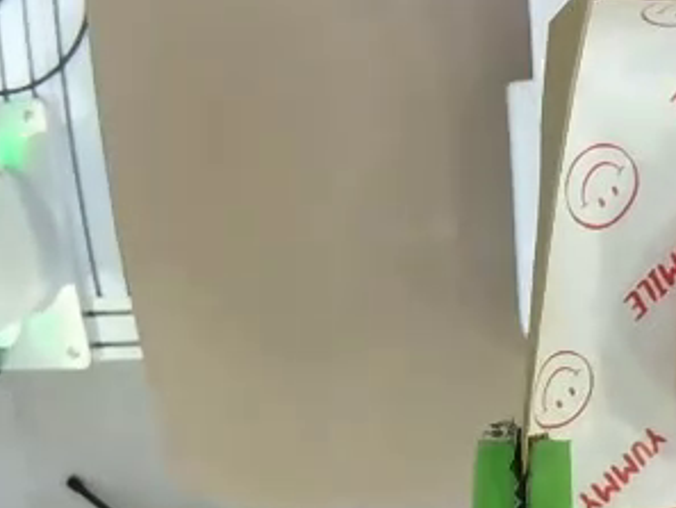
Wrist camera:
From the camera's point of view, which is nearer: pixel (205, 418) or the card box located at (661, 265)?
The card box located at (661, 265).
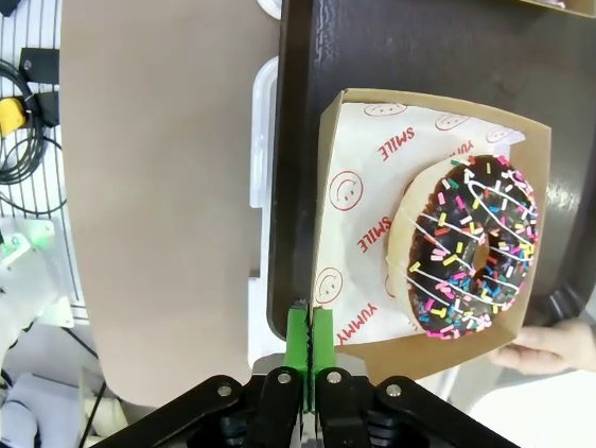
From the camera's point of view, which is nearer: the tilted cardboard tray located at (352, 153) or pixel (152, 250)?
The tilted cardboard tray located at (352, 153).
